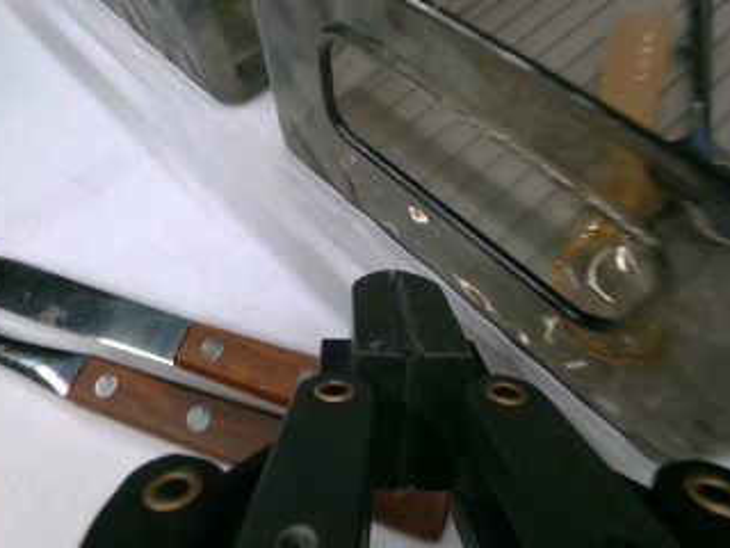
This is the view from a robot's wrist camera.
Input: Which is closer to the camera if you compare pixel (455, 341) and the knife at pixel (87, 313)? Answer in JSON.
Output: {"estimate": "pixel (455, 341)"}
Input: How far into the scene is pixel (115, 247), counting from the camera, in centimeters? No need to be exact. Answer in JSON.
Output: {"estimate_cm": 15}
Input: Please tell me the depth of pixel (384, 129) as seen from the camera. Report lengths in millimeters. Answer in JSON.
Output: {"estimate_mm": 171}
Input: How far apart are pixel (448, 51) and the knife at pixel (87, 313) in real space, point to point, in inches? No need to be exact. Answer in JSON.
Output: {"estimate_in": 5}
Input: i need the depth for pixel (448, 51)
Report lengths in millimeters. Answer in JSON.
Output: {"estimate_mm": 82}
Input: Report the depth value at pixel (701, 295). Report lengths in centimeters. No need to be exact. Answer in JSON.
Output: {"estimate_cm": 8}
